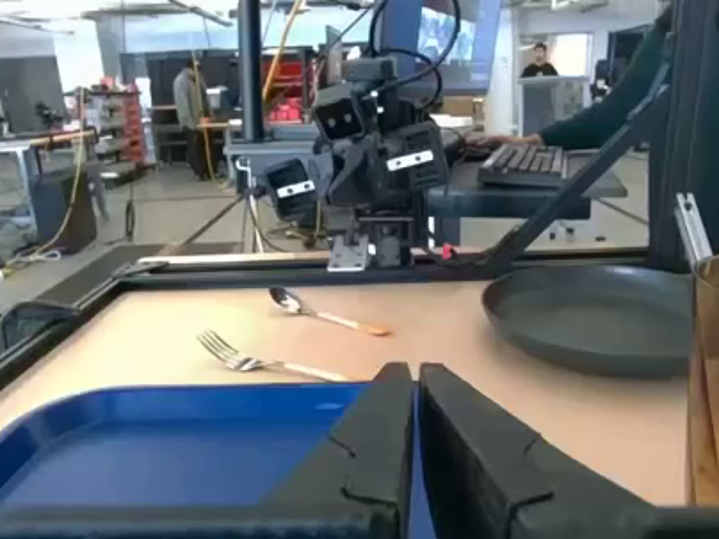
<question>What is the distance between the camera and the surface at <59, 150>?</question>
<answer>4769 mm.</answer>
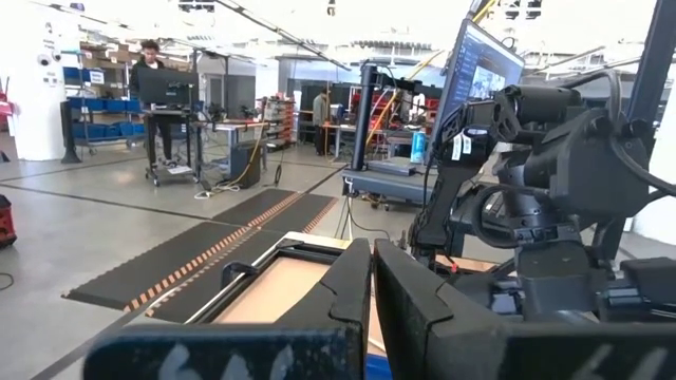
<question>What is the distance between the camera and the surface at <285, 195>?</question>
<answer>4332 mm.</answer>
